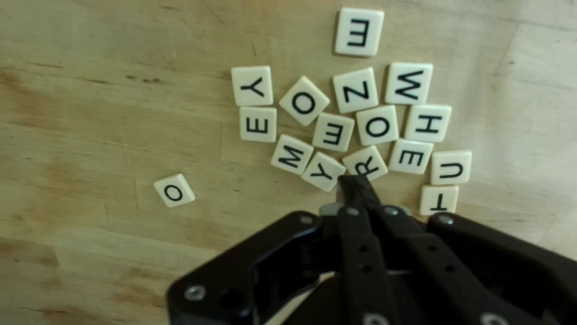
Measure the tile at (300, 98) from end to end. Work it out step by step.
Physical size ≈ 1.9 cm
Endpoints: (290, 88), (318, 115)
Size in pixels = √((318 - 290)² + (115 - 88)²) = 39 px
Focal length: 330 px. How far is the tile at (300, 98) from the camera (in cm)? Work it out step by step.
Depth = focal length · physical size / size in pixels = 330 · 1.9 / 39 = 16.1 cm
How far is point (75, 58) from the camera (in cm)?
16.6
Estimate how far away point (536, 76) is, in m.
0.15
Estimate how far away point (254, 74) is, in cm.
15.8
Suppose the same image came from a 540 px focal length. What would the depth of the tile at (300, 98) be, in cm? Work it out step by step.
Depth = focal length · physical size / size in pixels = 540 · 1.9 / 39 = 26.3 cm
